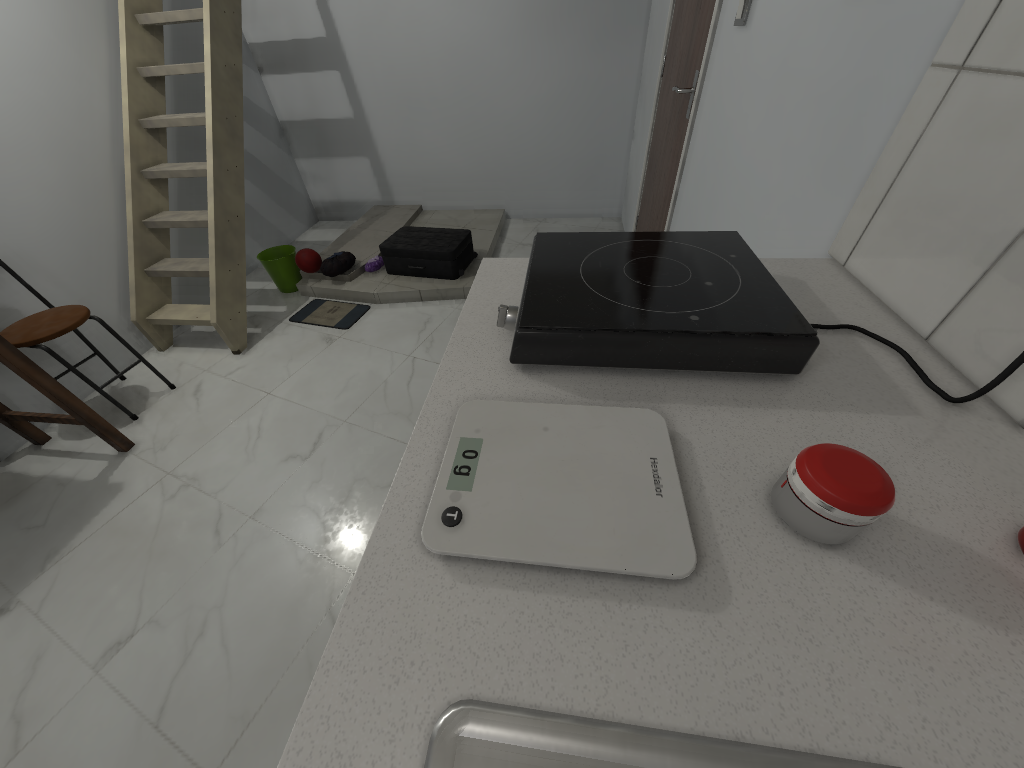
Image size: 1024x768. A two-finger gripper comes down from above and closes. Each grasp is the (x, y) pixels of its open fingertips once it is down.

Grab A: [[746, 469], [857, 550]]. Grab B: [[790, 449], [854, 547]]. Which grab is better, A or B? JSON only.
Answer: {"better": "B", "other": "slips"}

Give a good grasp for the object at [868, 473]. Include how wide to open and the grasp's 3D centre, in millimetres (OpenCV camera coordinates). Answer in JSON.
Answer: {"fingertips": [[775, 457], [888, 535]], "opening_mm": 84, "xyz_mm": [253, 88, 298]}

